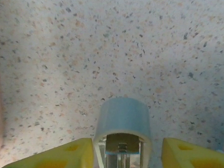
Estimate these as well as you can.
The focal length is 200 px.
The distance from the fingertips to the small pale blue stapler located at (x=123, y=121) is 3cm.
